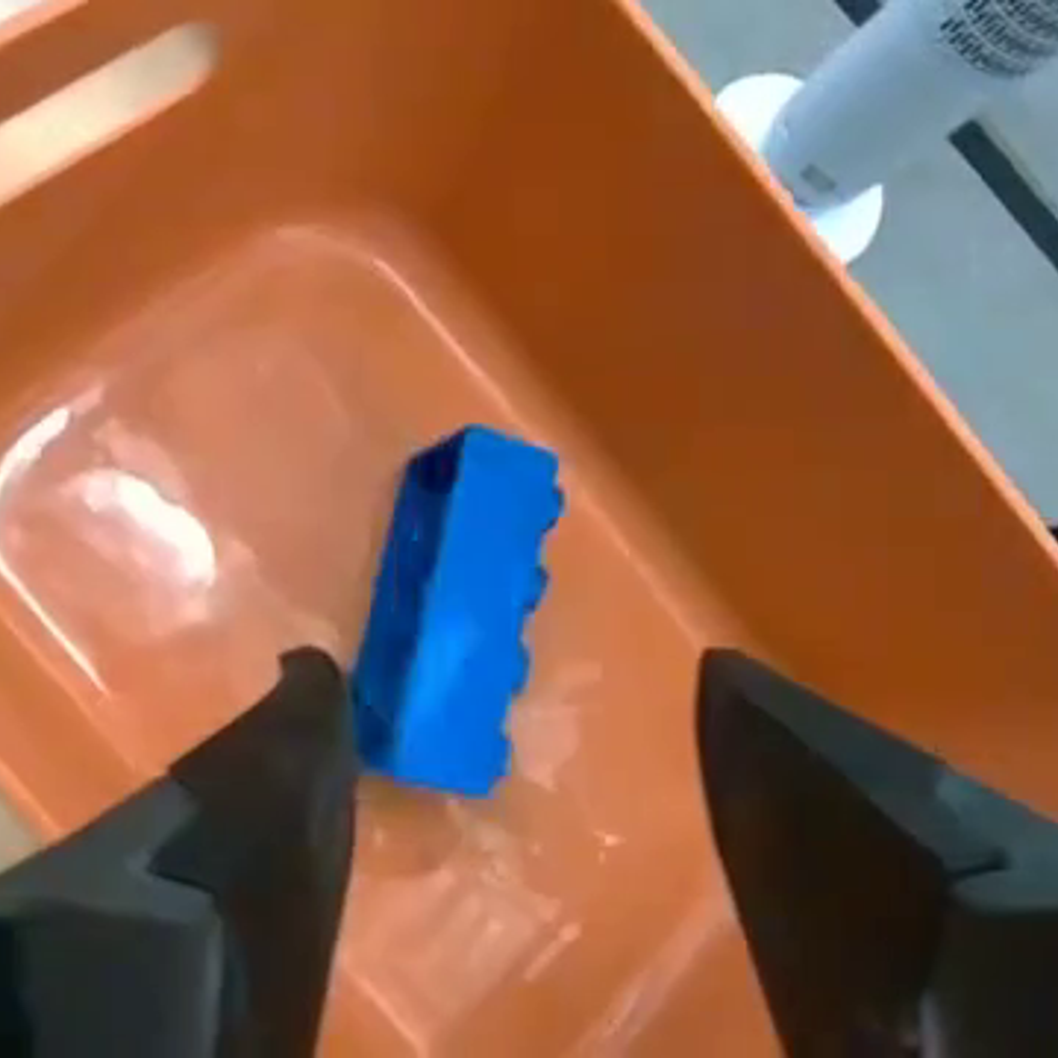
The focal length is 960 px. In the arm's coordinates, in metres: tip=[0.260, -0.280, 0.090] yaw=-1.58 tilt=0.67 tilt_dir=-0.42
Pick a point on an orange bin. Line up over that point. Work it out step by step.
Orange bin: pixel (859, 383)
Going straight down, the gripper lands at: (386, 728)
Gap right in the picture ~ 0.070 m
Gap up in the picture ~ 0.056 m
Picture right, in the arm's axes = (cos(yaw), sin(yaw)) = (cos(-1.58), sin(-1.58)) = (-0.009, -1.000)
Picture up, in the arm's axes = (-sin(yaw), cos(yaw)) = (1.000, -0.009)
Move = gap right * picture right + gap up * picture up = 0.070 * (-0.009, -1.000) + 0.056 * (1.000, -0.009) = (0.055, -0.071) m
Target = tip + move = (0.260, -0.280) + (0.055, -0.071) = (0.315, -0.351) m
Distance to move = sqrt(0.055**2 + (-0.071)**2) = 0.090 m
Lined up to begin with (within 0.02 m)? 0.090 >= 0.02, so no
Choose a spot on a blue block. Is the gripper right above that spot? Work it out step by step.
Blue block: pixel (462, 601)
Going straight down, the gripper lands at: (386, 728)
Gap right in the picture ~ 0.013 m
Gap up in the picture ~ 0.022 m
Picture right, in the arm's axes = (cos(yaw), sin(yaw)) = (cos(-1.58), sin(-1.58)) = (-0.009, -1.000)
Picture up, in the arm's axes = (-sin(yaw), cos(yaw)) = (1.000, -0.009)
Move = gap right * picture right + gap up * picture up = 0.013 * (-0.009, -1.000) + 0.022 * (1.000, -0.009) = (0.022, -0.013) m
Target = tip + move = (0.260, -0.280) + (0.022, -0.013) = (0.282, -0.293) m
Distance to move = sqrt(0.022**2 + (-0.013)**2) = 0.026 m
Lined up (within 0.02 m)? 0.026 >= 0.02, so no
